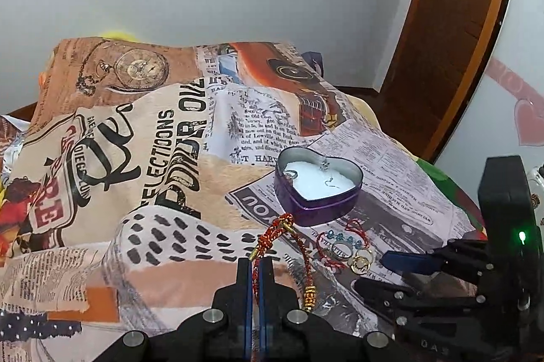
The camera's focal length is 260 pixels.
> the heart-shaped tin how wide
approx. 0.092 meters
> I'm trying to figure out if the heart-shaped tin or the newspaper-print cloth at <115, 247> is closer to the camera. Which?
the newspaper-print cloth
